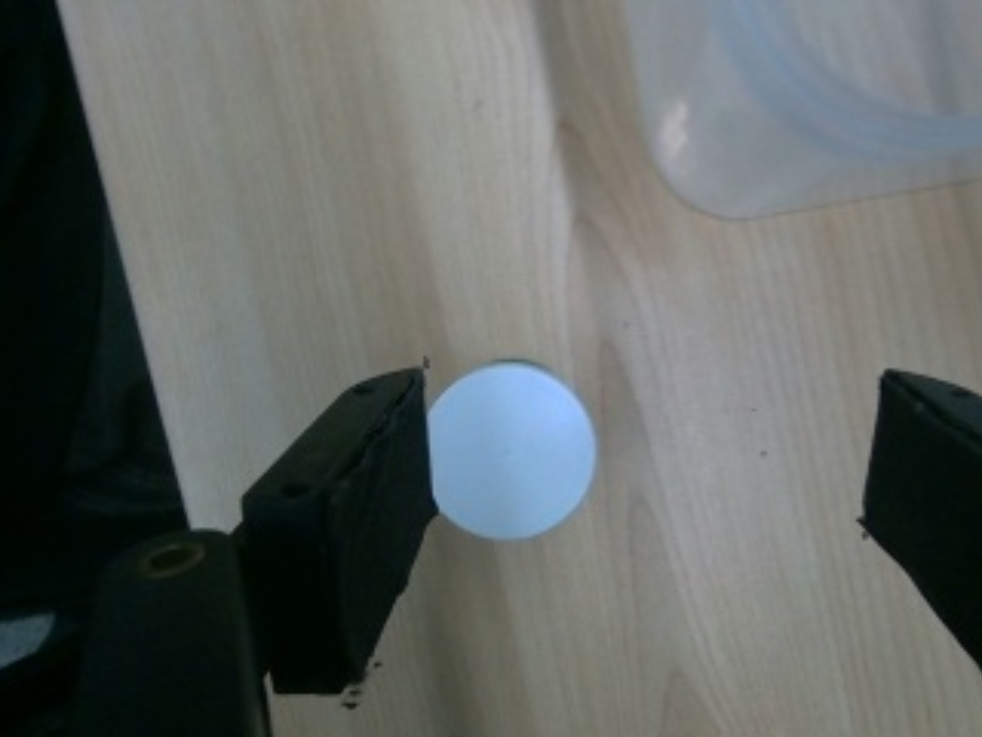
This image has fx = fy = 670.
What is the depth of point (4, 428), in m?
0.266
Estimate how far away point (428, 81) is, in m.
0.197
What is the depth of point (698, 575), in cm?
21.2
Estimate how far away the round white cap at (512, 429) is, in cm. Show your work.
Physical span: about 4.1 cm
Endpoints: (512, 360), (512, 538)
Apparent span = 538 - 360 = 178 px
Distance = focal length * physical span / apparent span = 670 * 4.1 / 178 = 15.4 cm
